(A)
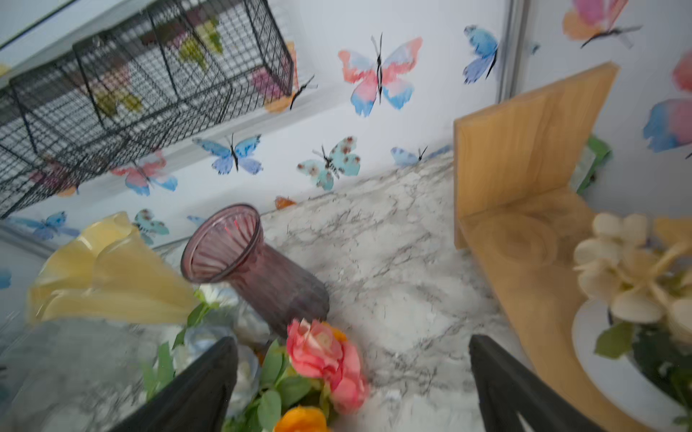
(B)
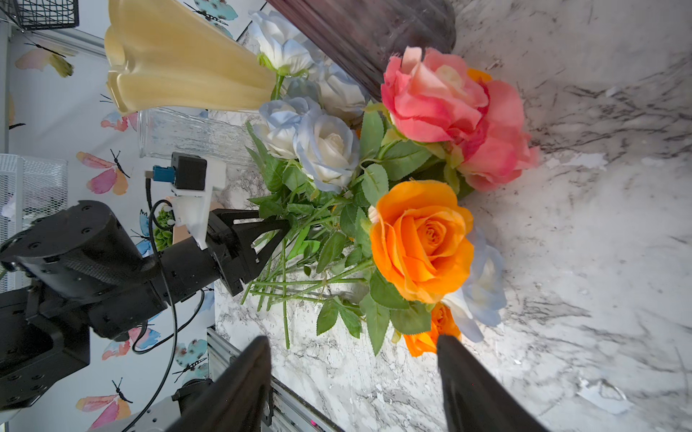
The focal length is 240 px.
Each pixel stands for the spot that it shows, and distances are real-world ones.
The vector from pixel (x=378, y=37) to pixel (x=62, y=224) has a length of 27.7 centimeters.
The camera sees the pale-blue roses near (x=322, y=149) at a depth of 22.6 centimeters.
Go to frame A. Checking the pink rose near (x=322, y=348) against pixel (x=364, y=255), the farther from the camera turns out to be pixel (x=364, y=255).
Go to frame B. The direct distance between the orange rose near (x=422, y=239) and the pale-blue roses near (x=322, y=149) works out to 12.3 centimeters.
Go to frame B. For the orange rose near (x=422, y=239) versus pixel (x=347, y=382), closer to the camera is the orange rose near (x=422, y=239).
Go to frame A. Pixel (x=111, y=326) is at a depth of 54.4 centimeters.
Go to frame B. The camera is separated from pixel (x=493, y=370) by 21.6 centimeters.
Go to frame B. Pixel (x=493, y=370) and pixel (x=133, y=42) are 42.9 centimeters apart.
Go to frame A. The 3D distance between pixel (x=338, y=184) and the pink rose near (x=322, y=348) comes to 37.3 centimeters.
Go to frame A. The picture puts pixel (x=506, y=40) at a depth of 42.8 centimeters.
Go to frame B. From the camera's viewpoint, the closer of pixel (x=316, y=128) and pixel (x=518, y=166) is pixel (x=518, y=166).
